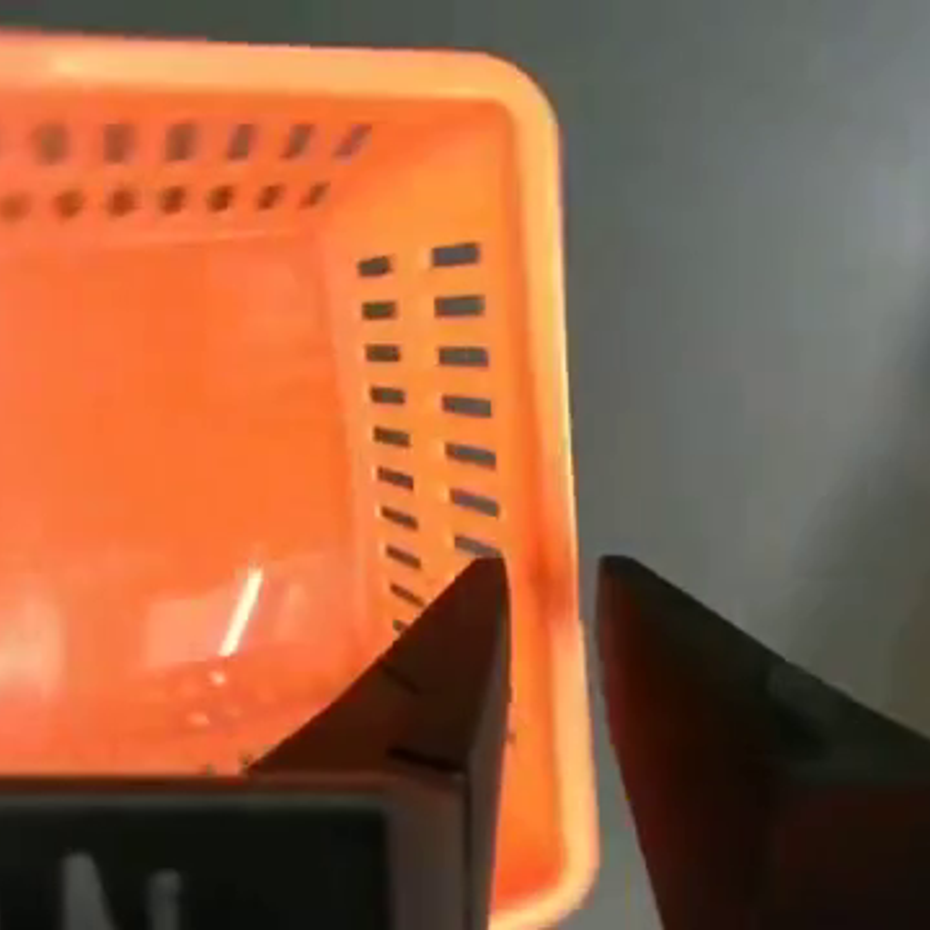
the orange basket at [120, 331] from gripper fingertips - 10.0 centimeters
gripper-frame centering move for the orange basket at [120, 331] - 7.9 centimeters to the left, 2.5 centimeters up
